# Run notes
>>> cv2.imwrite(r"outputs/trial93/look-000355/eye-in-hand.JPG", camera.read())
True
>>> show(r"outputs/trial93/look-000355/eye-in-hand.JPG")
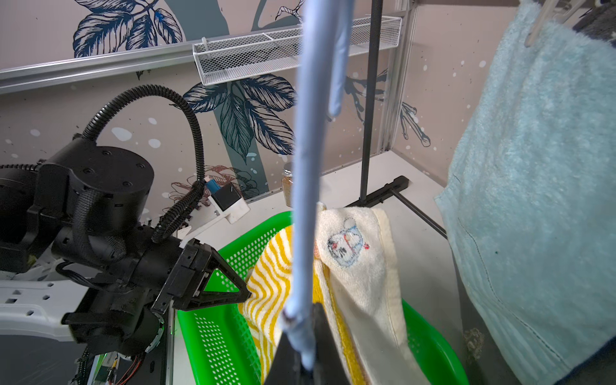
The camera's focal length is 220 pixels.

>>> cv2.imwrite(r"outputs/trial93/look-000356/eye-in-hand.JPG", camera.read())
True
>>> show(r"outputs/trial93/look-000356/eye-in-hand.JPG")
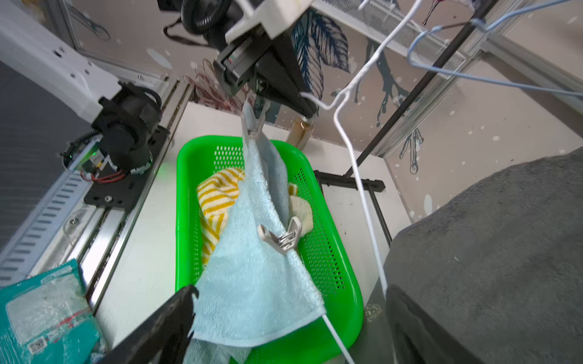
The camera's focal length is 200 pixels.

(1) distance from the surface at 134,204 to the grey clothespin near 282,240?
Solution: 33.1 cm
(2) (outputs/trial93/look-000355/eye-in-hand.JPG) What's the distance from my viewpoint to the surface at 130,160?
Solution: 21.0 cm
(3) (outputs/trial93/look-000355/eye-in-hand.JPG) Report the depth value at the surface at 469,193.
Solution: 31.1 cm
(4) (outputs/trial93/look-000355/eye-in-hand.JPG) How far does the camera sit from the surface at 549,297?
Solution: 17.3 cm
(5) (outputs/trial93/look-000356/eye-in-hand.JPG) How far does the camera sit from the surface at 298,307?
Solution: 18.6 cm
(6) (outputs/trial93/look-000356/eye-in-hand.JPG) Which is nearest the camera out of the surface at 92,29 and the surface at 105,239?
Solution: the surface at 105,239
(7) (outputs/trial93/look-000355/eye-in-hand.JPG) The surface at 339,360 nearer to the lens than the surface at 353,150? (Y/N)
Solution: Y
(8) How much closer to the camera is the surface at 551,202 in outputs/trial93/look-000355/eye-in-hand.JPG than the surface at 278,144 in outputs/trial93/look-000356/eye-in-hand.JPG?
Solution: 28.6 cm
